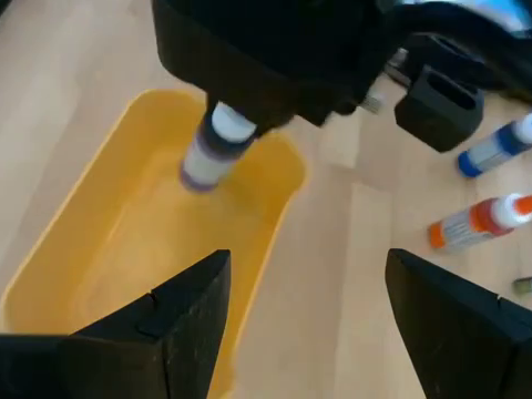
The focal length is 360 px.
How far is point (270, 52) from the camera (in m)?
0.092
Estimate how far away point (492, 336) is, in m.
0.061
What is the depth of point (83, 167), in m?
0.314
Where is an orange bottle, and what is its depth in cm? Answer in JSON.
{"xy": [498, 215], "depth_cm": 31.1}
